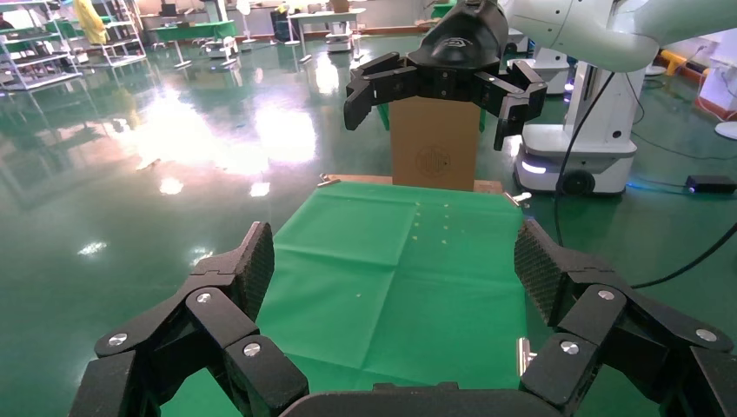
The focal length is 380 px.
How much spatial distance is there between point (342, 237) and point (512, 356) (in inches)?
17.25

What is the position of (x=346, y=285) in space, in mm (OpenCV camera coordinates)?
(-46, 144, 754)

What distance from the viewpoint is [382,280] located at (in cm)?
76.7

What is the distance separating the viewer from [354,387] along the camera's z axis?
1.875 ft

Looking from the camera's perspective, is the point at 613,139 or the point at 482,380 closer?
the point at 482,380

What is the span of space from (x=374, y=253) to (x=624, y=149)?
1.724m

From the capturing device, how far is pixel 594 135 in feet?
6.448

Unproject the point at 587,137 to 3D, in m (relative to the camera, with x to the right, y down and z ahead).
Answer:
(1.150, -0.399, 1.985)

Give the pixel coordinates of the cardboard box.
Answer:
[434,144]

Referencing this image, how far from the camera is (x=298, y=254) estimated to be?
0.829 meters

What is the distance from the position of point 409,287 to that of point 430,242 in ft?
0.502

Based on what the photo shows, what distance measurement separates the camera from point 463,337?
644 mm

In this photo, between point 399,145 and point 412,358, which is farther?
point 399,145

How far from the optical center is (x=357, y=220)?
94.3 centimetres

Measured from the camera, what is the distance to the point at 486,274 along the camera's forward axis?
772mm

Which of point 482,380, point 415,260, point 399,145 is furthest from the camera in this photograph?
point 399,145

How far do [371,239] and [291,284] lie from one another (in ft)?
0.721

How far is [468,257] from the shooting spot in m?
0.820
